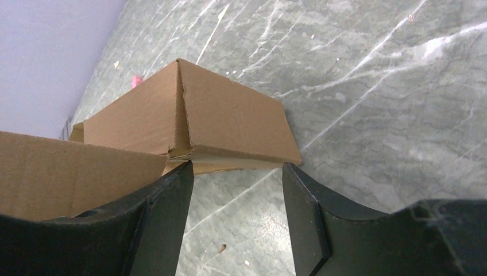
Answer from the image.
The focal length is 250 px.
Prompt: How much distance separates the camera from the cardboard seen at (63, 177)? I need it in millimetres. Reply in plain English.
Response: Around 95 mm.

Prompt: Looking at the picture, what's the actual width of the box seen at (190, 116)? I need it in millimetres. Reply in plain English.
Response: That'd be about 56 mm.

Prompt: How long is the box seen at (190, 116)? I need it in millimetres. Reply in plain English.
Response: Around 134 mm long.

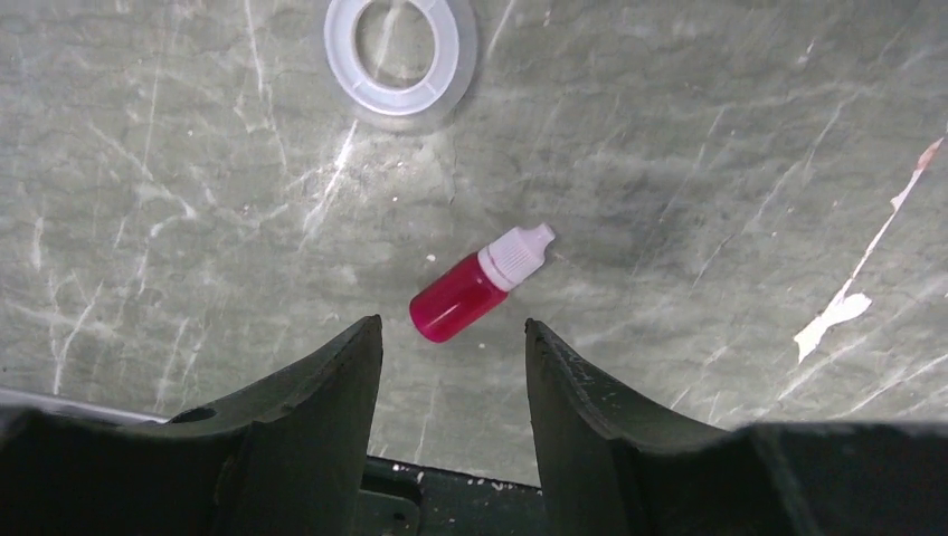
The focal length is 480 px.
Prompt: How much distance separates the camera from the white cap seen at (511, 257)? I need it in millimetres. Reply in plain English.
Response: Around 163 mm.

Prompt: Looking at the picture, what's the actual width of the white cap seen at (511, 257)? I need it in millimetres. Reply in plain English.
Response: That'd be about 16 mm.

